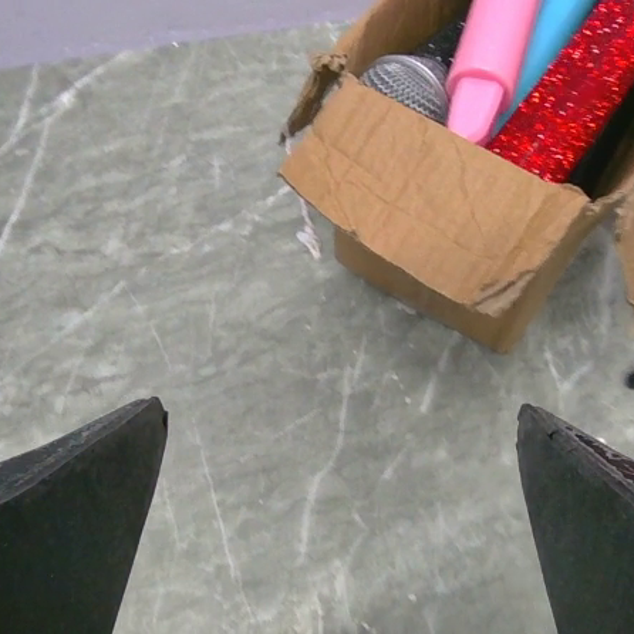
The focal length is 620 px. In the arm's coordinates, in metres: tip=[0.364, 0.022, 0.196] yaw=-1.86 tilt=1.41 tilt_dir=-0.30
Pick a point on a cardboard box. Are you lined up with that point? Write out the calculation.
Cardboard box: pixel (459, 230)
Going straight down, the gripper lands at: (342, 560)
Gap right in the image ≈ 0.047 m
Gap up in the image ≈ 0.109 m
Image right, in the arm's axes = (cos(yaw), sin(yaw)) = (cos(-1.86), sin(-1.86)) = (-0.285, -0.958)
Image up, in the arm's axes = (-sin(yaw), cos(yaw)) = (0.958, -0.285)
Move = gap right * image right + gap up * image up = 0.047 * (-0.285, -0.958) + 0.109 * (0.958, -0.285) = (0.091, -0.076) m
Target = tip + move = (0.364, 0.022) + (0.091, -0.076) = (0.455, -0.054) m
Distance to move = sqrt(0.091^2 + (-0.076)^2) = 0.119 m
Lined up (within 0.02 m)? 0.119 >= 0.02, so no
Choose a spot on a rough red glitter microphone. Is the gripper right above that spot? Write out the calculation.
Rough red glitter microphone: pixel (547, 135)
Going straight down, the gripper lands at: (342, 560)
Gap right in the image ≈ 0.089 m
Gap up in the image ≈ 0.159 m
Image right, in the arm's axes = (cos(yaw), sin(yaw)) = (cos(-1.86), sin(-1.86)) = (-0.285, -0.958)
Image up, in the arm's axes = (-sin(yaw), cos(yaw)) = (0.958, -0.285)
Move = gap right * image right + gap up * image up = 0.089 * (-0.285, -0.958) + 0.159 * (0.958, -0.285) = (0.127, -0.131) m
Target = tip + move = (0.364, 0.022) + (0.127, -0.131) = (0.491, -0.109) m
Distance to move = sqrt(0.127^2 + (-0.131)^2) = 0.182 m
Lined up (within 0.02 m)? 0.182 >= 0.02, so no
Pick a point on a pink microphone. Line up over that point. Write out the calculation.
Pink microphone: pixel (484, 74)
Going straight down, the gripper lands at: (342, 560)
Gap right in the image ≈ 0.060 m
Gap up in the image ≈ 0.183 m
Image right, in the arm's axes = (cos(yaw), sin(yaw)) = (cos(-1.86), sin(-1.86)) = (-0.285, -0.958)
Image up, in the arm's axes = (-sin(yaw), cos(yaw)) = (0.958, -0.285)
Move = gap right * image right + gap up * image up = 0.060 * (-0.285, -0.958) + 0.183 * (0.958, -0.285) = (0.158, -0.110) m
Target = tip + move = (0.364, 0.022) + (0.158, -0.110) = (0.522, -0.088) m
Distance to move = sqrt(0.158^2 + (-0.110)^2) = 0.193 m
Lined up before the move (within 0.02 m)? 0.193 >= 0.02, so no
